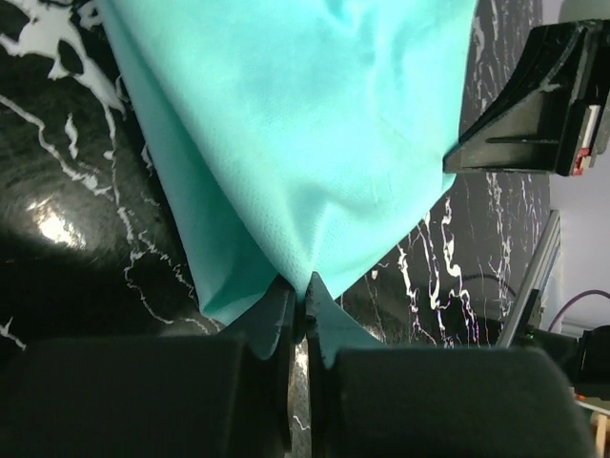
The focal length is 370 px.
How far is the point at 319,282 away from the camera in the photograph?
128 millimetres

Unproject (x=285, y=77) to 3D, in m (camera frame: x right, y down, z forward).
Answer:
(-0.010, -0.070, 0.168)

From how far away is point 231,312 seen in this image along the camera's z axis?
0.488 ft

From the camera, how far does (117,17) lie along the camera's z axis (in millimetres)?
113

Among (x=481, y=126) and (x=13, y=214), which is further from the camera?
(x=481, y=126)

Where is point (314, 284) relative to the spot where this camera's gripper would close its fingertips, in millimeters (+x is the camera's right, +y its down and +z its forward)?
(5, -2, -23)

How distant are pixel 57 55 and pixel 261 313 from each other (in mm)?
95

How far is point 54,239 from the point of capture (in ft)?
0.360

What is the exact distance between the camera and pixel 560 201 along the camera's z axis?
0.703 m

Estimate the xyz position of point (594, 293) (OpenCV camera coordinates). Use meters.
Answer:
(0.589, 0.124, 0.751)

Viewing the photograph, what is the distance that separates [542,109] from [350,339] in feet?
0.875

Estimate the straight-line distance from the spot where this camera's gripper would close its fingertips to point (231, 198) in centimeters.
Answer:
4.2

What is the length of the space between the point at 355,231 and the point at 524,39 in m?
0.429

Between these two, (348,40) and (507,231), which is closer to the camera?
(348,40)

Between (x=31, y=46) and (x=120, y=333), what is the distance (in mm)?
90

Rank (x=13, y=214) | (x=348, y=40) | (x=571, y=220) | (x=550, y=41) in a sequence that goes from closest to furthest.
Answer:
(x=13, y=214) < (x=348, y=40) < (x=550, y=41) < (x=571, y=220)

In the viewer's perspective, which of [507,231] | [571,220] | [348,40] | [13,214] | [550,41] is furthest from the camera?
[571,220]

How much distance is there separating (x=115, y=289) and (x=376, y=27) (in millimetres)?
194

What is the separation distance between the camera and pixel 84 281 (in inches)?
4.58

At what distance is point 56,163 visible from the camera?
0.356 feet

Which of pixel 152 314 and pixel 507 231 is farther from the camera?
pixel 507 231

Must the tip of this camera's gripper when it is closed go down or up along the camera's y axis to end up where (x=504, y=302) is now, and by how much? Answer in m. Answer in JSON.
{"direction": "down", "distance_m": 0.071}

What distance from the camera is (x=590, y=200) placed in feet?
2.205

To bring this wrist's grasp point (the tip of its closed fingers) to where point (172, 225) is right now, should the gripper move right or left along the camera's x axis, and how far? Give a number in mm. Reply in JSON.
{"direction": "left", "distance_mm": 47}

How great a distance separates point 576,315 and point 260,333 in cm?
94.1

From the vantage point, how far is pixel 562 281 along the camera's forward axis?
78.2cm

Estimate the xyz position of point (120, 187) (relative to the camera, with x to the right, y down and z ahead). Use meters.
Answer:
(-0.061, -0.015, 0.122)
